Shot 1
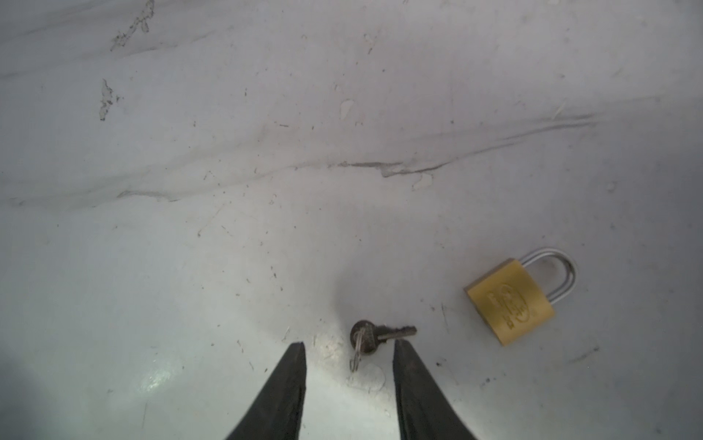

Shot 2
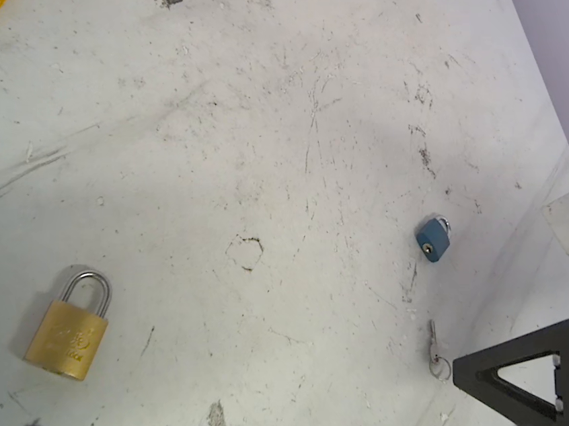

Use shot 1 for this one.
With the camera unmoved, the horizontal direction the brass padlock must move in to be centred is left.
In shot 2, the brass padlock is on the left.
